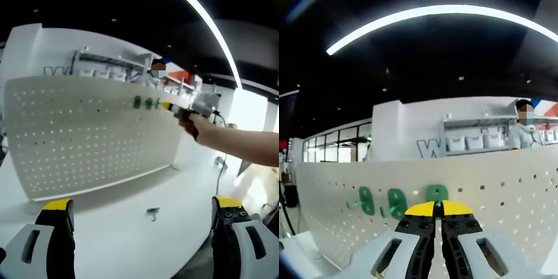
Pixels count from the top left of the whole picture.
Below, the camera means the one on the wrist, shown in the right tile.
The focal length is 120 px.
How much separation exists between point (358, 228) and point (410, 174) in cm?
14.9

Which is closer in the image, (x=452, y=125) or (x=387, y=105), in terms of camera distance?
(x=452, y=125)

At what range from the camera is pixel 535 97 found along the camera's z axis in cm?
212.9

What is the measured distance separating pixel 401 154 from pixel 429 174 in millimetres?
2653

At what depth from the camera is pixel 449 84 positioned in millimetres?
2291

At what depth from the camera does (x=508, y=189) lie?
10.8cm

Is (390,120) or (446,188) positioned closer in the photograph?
(446,188)

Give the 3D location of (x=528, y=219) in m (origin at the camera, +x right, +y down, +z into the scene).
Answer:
(0.144, 0.111, 0.088)

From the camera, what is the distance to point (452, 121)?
2.118 m

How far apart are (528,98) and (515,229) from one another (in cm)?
375.0

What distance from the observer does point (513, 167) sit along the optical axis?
0.111 meters

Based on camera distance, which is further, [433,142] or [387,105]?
[387,105]

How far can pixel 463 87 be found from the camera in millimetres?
2348

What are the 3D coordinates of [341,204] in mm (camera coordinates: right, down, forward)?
(-144, 113, 168)

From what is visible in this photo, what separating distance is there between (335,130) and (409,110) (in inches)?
131.75

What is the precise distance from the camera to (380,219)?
14.5cm

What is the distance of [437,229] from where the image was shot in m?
0.123
